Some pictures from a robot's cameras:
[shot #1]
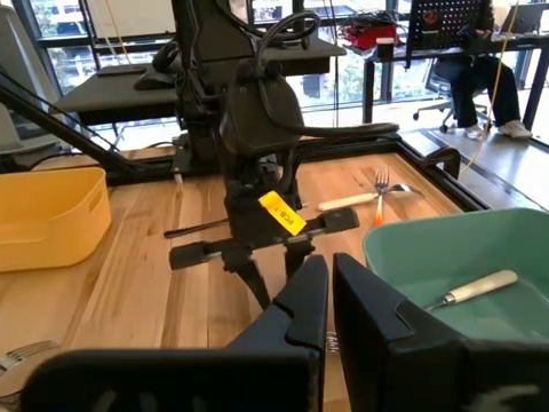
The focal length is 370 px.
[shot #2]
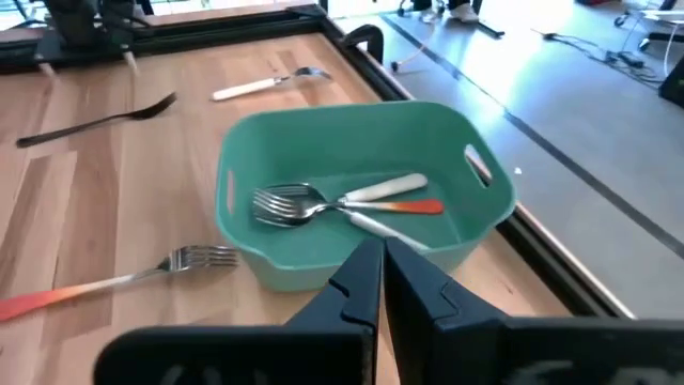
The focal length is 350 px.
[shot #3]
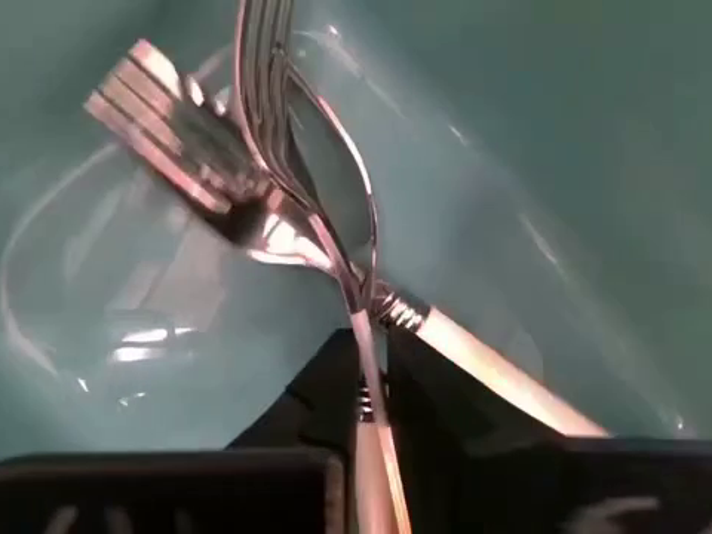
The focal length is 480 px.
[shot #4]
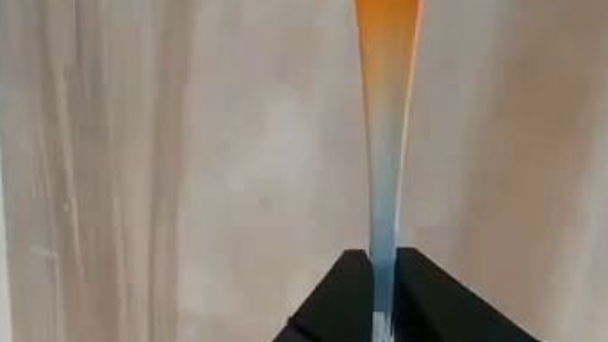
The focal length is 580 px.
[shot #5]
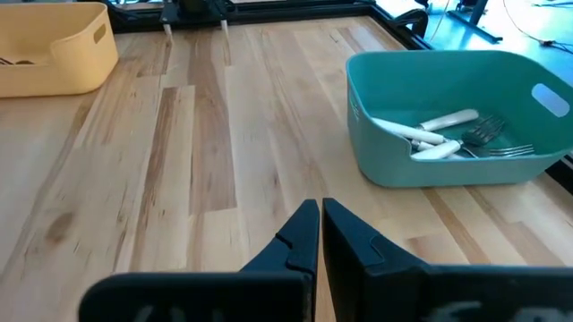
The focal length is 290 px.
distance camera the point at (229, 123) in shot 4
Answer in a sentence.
The point at (229, 123) in shot 4 sits 0.16 m from the camera.
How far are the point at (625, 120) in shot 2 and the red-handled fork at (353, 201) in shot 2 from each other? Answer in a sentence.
The point at (625, 120) in shot 2 and the red-handled fork at (353, 201) in shot 2 are 2.42 m apart.
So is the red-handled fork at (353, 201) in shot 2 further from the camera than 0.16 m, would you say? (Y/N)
Y
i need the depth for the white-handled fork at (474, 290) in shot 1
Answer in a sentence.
The estimated depth of the white-handled fork at (474, 290) in shot 1 from the camera is 0.37 m.
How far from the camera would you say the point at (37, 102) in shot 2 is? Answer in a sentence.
The point at (37, 102) in shot 2 is at a depth of 0.45 m.
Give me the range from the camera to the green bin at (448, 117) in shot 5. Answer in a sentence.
Relative to the camera, the green bin at (448, 117) in shot 5 sits at a depth of 0.34 m.
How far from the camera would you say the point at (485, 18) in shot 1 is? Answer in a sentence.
Along the camera's viewing axis, the point at (485, 18) in shot 1 is 2.16 m out.
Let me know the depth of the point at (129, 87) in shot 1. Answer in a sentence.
In camera coordinates, the point at (129, 87) in shot 1 has a depth of 1.12 m.
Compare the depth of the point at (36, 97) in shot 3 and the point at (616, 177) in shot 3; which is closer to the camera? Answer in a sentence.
Of the point at (616, 177) in shot 3 and the point at (36, 97) in shot 3, the one nearer the lens is the point at (36, 97) in shot 3.
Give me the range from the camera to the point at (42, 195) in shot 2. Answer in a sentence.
The camera depth at the point at (42, 195) in shot 2 is 0.33 m.
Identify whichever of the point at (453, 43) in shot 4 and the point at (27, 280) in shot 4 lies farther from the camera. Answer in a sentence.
Of the two, the point at (453, 43) in shot 4 and the point at (27, 280) in shot 4, the farther is the point at (27, 280) in shot 4.
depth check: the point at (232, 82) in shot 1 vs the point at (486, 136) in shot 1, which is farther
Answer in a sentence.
Of the point at (232, 82) in shot 1 and the point at (486, 136) in shot 1, the more remote from the camera is the point at (486, 136) in shot 1.
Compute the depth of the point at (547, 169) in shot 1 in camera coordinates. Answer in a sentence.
The range from the camera to the point at (547, 169) in shot 1 is 2.50 m.
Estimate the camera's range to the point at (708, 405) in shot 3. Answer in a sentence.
Relative to the camera, the point at (708, 405) in shot 3 sits at a depth of 0.14 m.
